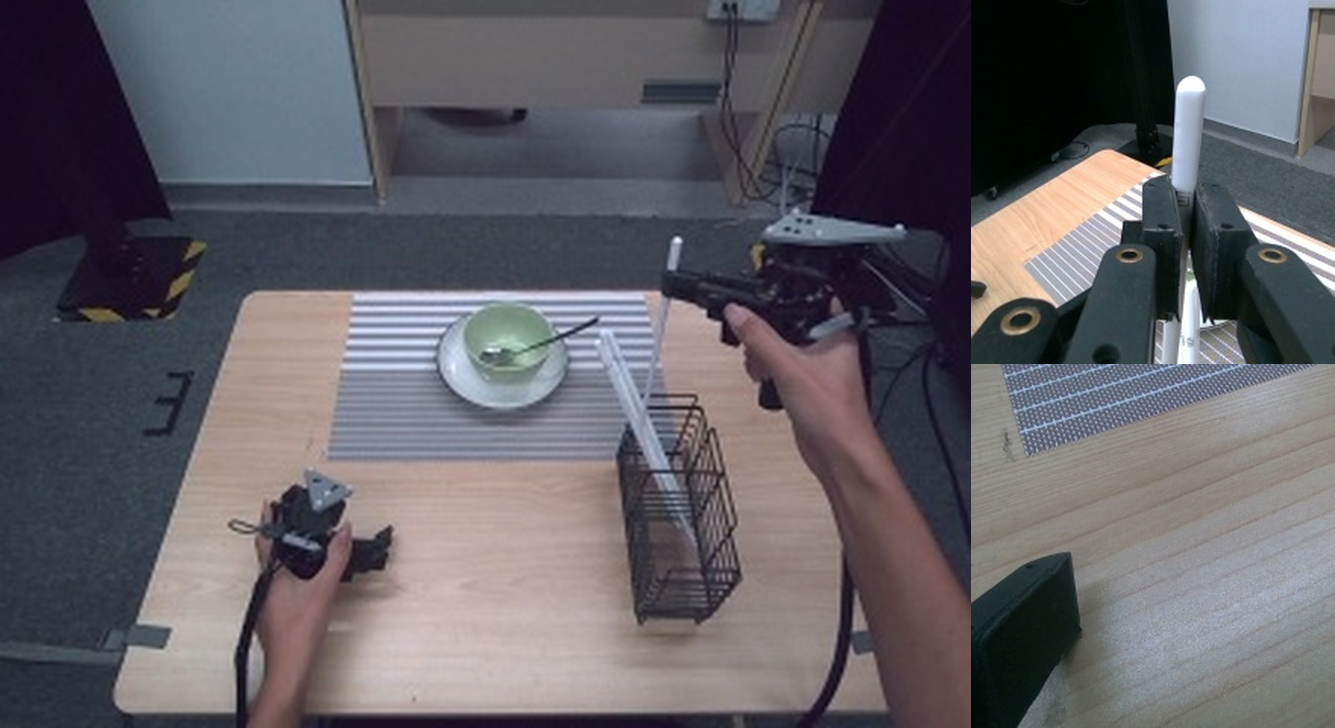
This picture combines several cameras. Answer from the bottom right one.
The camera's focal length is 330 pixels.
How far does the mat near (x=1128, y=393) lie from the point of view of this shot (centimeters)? Looks like 14.3 centimeters.
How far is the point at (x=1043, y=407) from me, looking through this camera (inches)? It's 5.7 inches away.
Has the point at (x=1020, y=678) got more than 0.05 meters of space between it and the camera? yes
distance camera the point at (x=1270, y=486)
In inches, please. It's 4.5 inches away.
